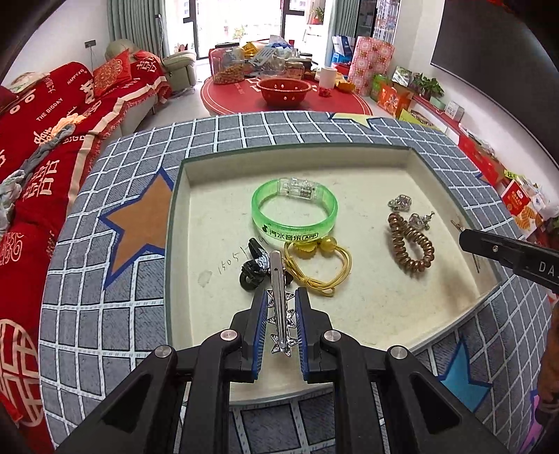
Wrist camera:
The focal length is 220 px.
Is the shallow cream-lined tray at 353,164 nearer than 0.53 m to the camera or not? Format: JSON
=> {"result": true}
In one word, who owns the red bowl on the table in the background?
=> Unknown
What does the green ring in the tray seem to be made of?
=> It seems to be made of plastic.
I'm trying to tell which is farther from the camera, point 339,291 or point 281,342. Format: JSON
=> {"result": "point 339,291"}
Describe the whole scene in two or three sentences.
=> A shallow tray holding a few small accessories, including a green ring and a brown coiled band, sits on a patterned cloth with stars. Dark gripper fingers reach in from the bottom of the view, and another dark tool comes in from the right. Behind it are a red-covered seat on the left and a red table with a bowl and other household items.
If you stretched a string from the grey checked cloth at 115,314 straight to point 322,343, how long would it be (m)? Format: JSON
=> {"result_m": 0.172}
At what distance from the camera does the grey checked cloth at 115,314 appear (m)? Format: JSON
=> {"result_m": 0.136}
